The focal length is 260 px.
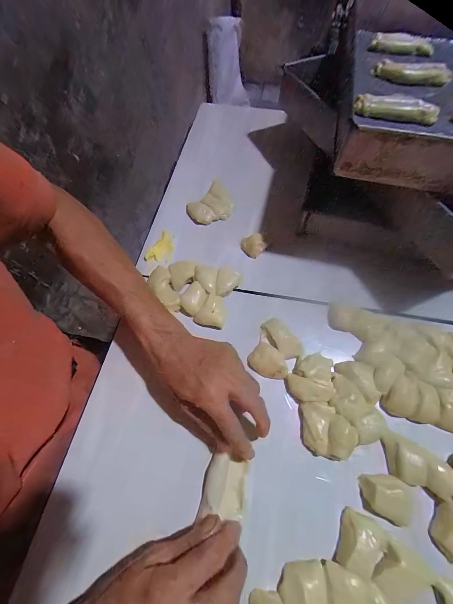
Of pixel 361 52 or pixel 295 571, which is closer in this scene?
pixel 295 571

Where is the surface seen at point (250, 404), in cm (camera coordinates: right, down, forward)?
(2.4, 10.3, 25.6)

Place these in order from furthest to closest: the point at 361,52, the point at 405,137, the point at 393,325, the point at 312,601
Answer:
the point at 361,52 → the point at 393,325 → the point at 405,137 → the point at 312,601

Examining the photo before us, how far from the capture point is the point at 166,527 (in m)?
0.27

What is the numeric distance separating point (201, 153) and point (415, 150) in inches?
11.48

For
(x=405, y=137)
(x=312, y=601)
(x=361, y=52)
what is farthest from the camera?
(x=361, y=52)

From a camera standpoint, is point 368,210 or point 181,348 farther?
point 368,210

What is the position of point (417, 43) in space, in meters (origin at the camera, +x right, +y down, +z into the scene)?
(0.344, -0.466, 0.460)

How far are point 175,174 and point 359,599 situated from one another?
2.010ft

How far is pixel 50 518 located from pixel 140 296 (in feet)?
0.76

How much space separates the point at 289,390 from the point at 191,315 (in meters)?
0.16

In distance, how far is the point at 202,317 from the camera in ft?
1.17

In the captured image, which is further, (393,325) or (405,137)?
(393,325)

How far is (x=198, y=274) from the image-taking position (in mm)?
375

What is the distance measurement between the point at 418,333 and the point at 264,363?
200 millimetres

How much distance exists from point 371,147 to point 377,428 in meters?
0.31

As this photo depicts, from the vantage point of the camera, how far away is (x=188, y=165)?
1.500 feet

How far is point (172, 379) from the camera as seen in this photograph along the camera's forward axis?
0.26 m

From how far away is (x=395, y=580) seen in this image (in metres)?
0.23

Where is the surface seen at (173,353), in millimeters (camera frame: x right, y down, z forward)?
(-58, 56, 277)

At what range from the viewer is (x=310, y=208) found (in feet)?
1.28

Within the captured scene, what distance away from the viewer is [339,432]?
27.7 cm

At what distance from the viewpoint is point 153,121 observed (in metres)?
0.41
